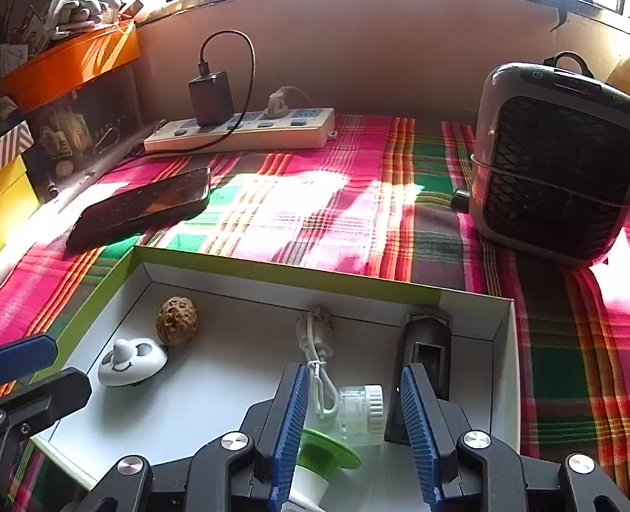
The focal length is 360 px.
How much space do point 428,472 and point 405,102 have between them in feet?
1.662

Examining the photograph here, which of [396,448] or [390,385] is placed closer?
[396,448]

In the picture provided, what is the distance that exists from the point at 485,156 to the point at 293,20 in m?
0.405

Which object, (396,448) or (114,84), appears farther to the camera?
(114,84)

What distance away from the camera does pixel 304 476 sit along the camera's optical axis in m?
0.115

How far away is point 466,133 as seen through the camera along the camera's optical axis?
1.326ft

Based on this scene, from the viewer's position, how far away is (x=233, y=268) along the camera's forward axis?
0.672 ft

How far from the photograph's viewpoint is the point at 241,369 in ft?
0.603

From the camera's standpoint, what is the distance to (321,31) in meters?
0.448

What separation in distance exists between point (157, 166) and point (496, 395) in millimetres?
442

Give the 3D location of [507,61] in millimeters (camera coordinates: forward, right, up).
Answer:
(391, 259, 281)

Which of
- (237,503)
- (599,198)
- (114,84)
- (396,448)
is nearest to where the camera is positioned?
(237,503)

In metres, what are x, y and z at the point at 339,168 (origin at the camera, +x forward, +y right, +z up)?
(0.348, 0.024, 0.088)

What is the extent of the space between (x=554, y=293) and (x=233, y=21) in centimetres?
56.3

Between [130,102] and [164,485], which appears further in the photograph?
[130,102]

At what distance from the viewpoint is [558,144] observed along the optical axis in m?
0.166

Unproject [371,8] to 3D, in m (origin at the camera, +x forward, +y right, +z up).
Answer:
(0.408, 0.069, 0.352)

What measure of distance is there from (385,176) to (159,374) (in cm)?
25.6

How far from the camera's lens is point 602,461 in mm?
111

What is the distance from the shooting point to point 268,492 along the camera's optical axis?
0.064m

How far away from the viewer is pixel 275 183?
1.091ft

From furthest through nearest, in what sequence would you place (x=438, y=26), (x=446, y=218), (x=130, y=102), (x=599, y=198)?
(x=130, y=102) > (x=438, y=26) > (x=446, y=218) > (x=599, y=198)

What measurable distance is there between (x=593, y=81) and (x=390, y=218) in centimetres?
18.3
